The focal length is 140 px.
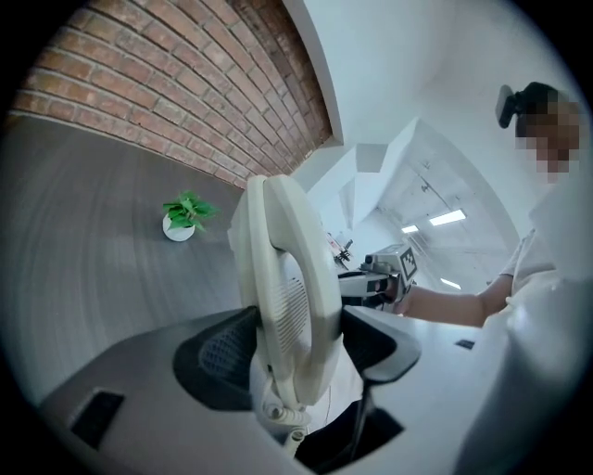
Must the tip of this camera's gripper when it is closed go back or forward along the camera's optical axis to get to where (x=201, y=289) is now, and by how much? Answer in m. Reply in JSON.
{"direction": "forward", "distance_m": 0.099}

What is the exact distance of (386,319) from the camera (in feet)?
0.243

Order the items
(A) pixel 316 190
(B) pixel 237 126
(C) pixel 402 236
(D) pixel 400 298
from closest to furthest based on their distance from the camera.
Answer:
(D) pixel 400 298, (B) pixel 237 126, (A) pixel 316 190, (C) pixel 402 236

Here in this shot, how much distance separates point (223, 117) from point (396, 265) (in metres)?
0.715

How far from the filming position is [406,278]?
8.46 inches

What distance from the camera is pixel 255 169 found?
0.713m

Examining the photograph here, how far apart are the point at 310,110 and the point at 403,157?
2.641m

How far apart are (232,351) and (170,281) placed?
18.7cm

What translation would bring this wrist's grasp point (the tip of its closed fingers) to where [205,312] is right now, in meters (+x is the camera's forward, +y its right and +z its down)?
(0.076, -0.153, 0.063)

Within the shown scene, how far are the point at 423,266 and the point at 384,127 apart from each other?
5.213m

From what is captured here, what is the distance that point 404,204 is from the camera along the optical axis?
3514 millimetres

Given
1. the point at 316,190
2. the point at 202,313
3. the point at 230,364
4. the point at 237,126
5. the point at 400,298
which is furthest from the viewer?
the point at 316,190

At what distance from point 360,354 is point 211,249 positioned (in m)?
0.326

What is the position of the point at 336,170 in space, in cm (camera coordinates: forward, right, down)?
(90.5, 28.1, -48.2)

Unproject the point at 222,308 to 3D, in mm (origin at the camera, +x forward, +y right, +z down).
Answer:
(216, -129, 122)

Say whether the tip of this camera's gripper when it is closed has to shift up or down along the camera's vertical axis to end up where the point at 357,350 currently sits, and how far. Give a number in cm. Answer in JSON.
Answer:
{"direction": "down", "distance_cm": 2.6}

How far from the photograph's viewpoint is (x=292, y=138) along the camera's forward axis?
2.288 ft

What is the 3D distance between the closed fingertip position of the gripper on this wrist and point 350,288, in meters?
0.118

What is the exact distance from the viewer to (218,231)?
0.352 meters

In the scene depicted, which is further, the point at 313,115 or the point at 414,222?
the point at 414,222

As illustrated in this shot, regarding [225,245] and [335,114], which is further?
[335,114]

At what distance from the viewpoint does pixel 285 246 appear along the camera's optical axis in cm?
9.8

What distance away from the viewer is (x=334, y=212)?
2473mm

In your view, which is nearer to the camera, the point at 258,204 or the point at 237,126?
the point at 258,204

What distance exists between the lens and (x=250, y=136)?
545 mm

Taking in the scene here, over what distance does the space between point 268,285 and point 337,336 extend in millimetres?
67

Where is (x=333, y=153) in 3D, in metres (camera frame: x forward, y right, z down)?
(0.843, 0.245, -0.575)
